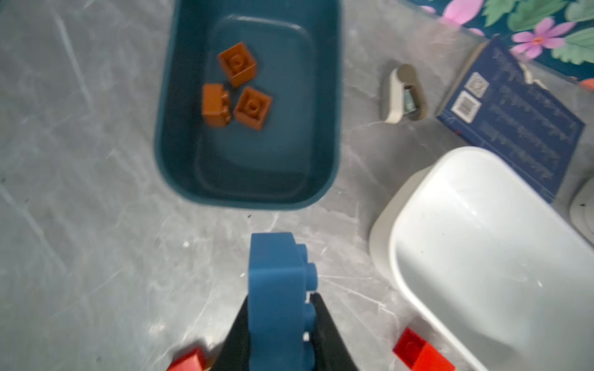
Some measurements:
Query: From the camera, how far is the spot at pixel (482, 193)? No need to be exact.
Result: 246 mm
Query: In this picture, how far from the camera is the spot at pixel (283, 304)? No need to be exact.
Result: 70 mm
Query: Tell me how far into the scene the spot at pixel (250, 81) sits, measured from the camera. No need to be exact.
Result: 257 mm
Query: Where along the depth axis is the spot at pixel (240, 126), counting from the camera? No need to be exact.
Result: 248 mm
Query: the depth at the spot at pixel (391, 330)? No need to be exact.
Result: 239 mm
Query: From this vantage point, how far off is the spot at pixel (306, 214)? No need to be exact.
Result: 247 mm
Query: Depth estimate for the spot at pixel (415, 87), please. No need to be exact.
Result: 255 mm
